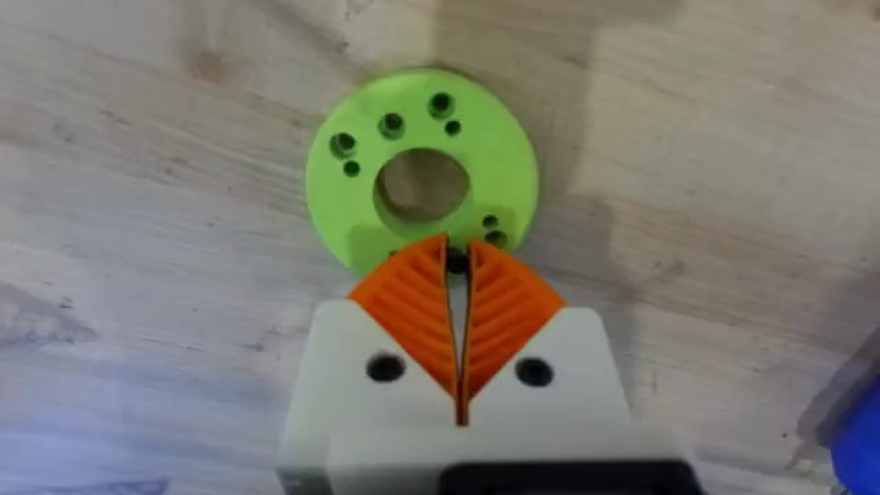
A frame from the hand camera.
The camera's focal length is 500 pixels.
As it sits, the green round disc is 21 millimeters tall.
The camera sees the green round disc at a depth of 183 millimeters.
